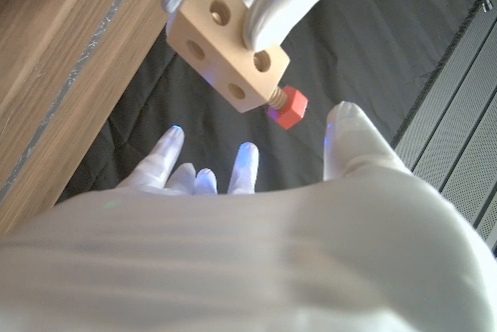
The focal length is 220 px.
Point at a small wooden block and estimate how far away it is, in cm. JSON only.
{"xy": [241, 72], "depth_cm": 11.0}
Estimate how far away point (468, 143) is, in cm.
123.5
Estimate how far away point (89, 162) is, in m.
0.545
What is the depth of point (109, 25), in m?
0.303
